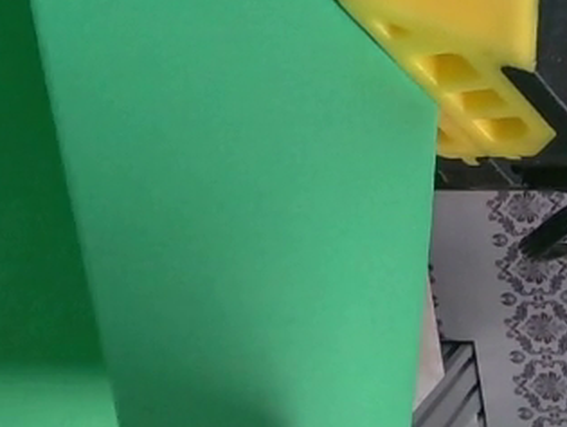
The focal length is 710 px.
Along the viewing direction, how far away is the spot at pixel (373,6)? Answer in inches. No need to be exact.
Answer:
The camera is 5 in from the spot at pixel (373,6).
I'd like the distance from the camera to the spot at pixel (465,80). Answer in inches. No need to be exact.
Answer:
It's 6 in away.
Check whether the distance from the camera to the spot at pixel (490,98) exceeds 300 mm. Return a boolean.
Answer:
False
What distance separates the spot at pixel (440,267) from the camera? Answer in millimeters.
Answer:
Maybe 732 mm.
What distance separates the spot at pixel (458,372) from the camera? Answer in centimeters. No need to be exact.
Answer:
Roughly 70 cm.
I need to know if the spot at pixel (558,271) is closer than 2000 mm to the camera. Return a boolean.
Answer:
True
